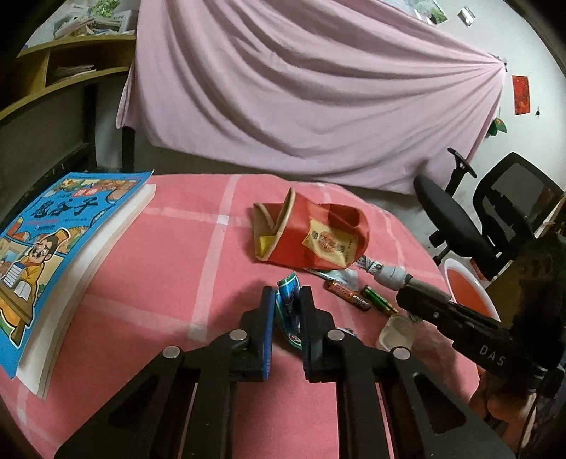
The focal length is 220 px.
Teleop here, how wide is the crushed red paper cup at (311, 235) so I can set the jaws? [centimetres] Answer: 5.4 centimetres
Tell me the distance between the camera and the crushed red paper cup at (311, 235). [centimetres] Answer: 15.9 centimetres
how long is the crushed red paper cup at (311, 235)
[centimetres] Answer: 9.6 centimetres
When you look at this picture and think about how far things are from the camera, which would you say is nearer, the folded blue-green wrapper at (288, 304) or the black office chair at (449, 212)? Answer: the folded blue-green wrapper
Checking: how far is the pink checked tablecloth at (170, 268) from my camera right now? [centimetres] Answer: 12.7 centimetres
So how far away from us is the pale shallow dish at (396, 330) in this picture? [centimetres] Answer: 14.3 centimetres
